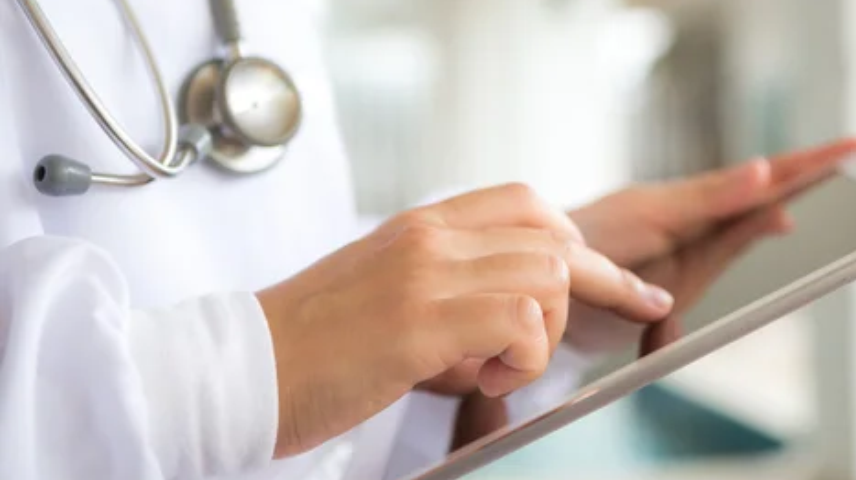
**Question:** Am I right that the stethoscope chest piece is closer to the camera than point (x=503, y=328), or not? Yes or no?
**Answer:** No

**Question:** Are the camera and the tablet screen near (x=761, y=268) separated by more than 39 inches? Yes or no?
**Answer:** No

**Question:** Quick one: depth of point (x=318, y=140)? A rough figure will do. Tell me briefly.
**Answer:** The picture puts point (x=318, y=140) at a depth of 23 inches.

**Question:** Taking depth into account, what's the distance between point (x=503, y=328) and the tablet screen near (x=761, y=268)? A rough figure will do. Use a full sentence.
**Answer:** Measured point to point, point (x=503, y=328) and the tablet screen near (x=761, y=268) are 4 inches apart.

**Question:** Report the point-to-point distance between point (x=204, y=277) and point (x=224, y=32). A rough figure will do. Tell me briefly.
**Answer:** Point (x=204, y=277) and point (x=224, y=32) sit about 3 inches from each other.

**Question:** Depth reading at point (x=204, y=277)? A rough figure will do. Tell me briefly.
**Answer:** In camera coordinates, point (x=204, y=277) has a depth of 20 inches.

